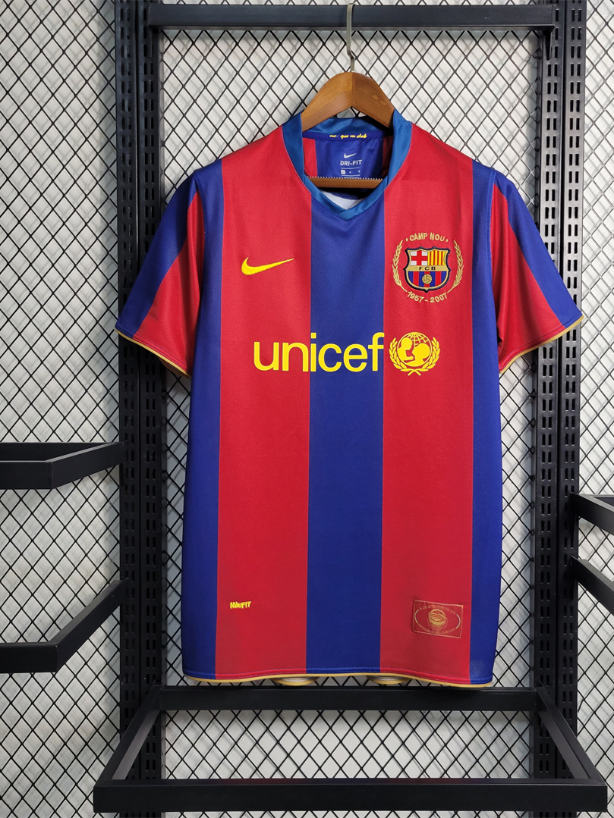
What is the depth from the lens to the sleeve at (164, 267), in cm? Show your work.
Opposite edges: (190, 176), (169, 366)
Real span across the view ≈ 25.8 cm
Span in the image = sqrt((190 - 169)^2 + (366 - 176)^2) = 191 px
Focal length ≈ 820 px
Depth = focal length * real span / span in the image = 820 * 25.8 / 191 = 110.8 cm
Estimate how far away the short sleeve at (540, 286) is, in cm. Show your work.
Opposite edges: (496, 173), (510, 363)
Real span across the view ≈ 25.8 cm
Span in the image = sqrt((510 - 496)^2 + (363 - 173)^2) = 191 px
Depth = focal length * real span / span in the image = 820 * 25.8 / 191 = 110.8 cm
